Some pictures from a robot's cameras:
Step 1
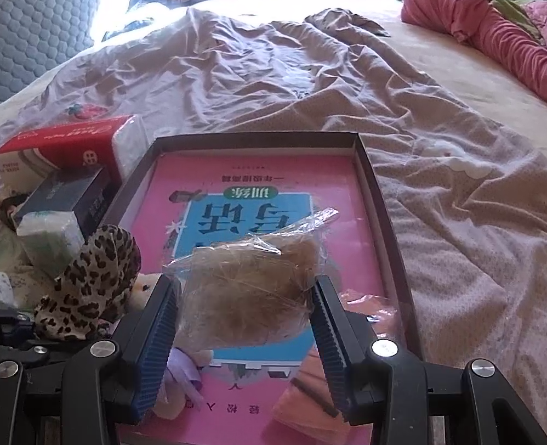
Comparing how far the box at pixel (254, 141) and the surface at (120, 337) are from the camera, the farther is the box at pixel (254, 141).
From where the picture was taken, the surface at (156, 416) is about 168 mm away.
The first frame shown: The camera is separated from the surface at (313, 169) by 342 mm.
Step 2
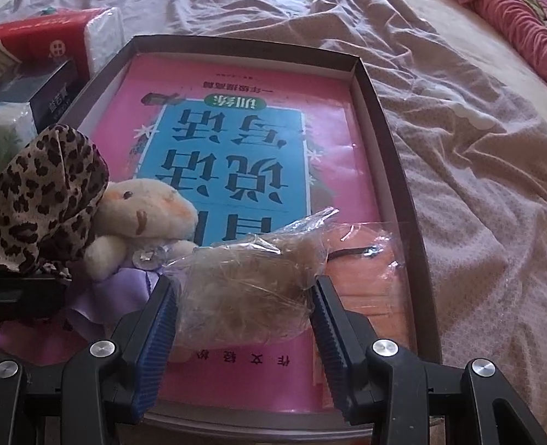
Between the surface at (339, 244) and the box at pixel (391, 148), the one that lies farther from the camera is the box at pixel (391, 148).
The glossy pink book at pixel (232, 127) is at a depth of 248 mm.
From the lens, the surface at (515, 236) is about 213 mm away.
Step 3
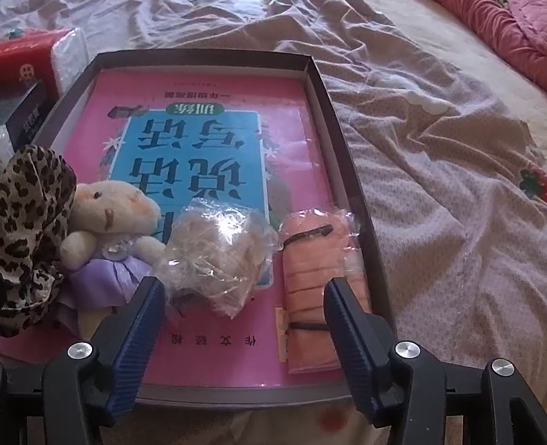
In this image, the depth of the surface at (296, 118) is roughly 287 mm.
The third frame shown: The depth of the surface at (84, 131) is 249 mm.
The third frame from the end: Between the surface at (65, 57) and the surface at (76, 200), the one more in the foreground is the surface at (76, 200).
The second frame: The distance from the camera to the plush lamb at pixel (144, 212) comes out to 148 mm.
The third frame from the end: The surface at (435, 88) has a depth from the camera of 490 mm.
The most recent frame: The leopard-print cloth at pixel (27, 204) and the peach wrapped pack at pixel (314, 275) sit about 144 mm from each other.
